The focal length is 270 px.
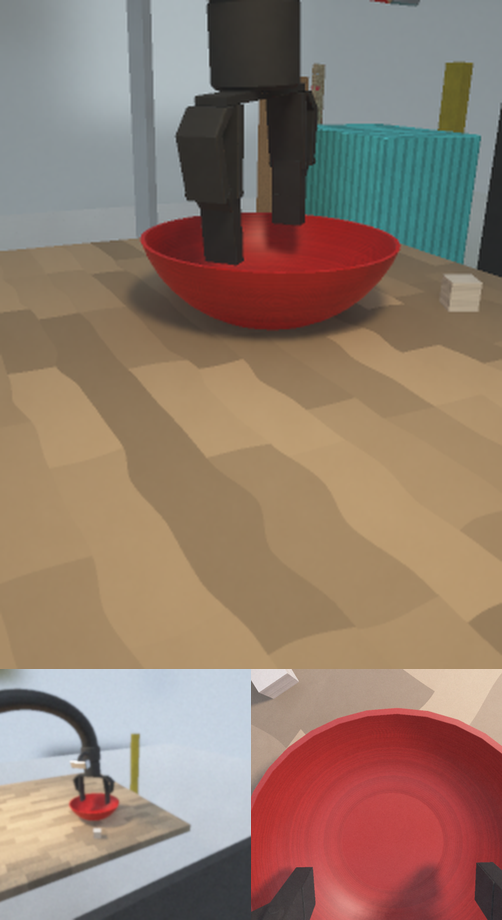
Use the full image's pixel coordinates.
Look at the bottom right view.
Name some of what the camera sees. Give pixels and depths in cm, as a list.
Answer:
- block (272, 680): 17.4 cm
- bowl (391, 818): 20.4 cm

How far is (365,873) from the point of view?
0.696 ft

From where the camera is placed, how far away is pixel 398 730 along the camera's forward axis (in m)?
0.159

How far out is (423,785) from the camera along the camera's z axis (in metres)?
0.196

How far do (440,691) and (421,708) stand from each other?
1.7cm

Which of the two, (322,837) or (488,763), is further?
(322,837)

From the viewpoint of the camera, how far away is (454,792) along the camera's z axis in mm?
189

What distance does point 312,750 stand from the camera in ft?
0.518

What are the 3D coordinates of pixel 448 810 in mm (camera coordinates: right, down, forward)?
(53, 12, 198)

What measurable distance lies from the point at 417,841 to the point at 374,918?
68 mm

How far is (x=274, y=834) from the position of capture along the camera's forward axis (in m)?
0.179

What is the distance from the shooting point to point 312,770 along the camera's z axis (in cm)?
17.3

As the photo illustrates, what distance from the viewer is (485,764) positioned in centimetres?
15.9

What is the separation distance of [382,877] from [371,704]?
13.1 cm

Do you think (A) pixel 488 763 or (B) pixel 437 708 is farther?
(B) pixel 437 708

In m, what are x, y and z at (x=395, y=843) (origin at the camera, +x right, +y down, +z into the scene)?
(0.015, 0.037, 0.207)

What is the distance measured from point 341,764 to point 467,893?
13.0 cm
